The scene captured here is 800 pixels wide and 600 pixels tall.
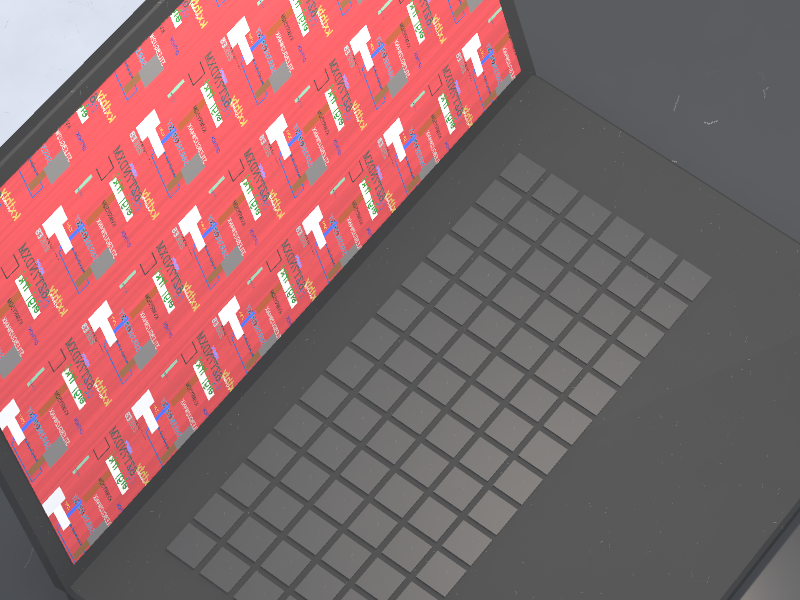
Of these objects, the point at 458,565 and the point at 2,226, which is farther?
the point at 458,565

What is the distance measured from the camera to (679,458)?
1.48 meters

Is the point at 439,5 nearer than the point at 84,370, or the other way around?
the point at 84,370

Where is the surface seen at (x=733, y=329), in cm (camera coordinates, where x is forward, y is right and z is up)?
(151.3, 15.3, -1.4)

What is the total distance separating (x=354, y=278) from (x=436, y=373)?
0.06 meters

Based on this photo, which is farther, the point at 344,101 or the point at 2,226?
the point at 344,101

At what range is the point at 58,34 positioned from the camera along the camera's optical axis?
2.34m

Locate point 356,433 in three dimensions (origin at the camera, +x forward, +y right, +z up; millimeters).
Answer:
(1481, -20, -60)

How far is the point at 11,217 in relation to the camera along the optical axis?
1.33 metres

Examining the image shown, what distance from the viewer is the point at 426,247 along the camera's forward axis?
153.2cm

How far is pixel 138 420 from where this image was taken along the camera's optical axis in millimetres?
1437

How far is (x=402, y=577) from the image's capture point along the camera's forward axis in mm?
1446

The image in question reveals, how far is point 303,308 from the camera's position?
150.2cm

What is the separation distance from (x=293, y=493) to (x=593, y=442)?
0.451 ft

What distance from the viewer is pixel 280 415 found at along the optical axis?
1.49m

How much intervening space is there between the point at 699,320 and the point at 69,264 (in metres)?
0.31

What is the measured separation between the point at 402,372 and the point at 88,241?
19.1 centimetres
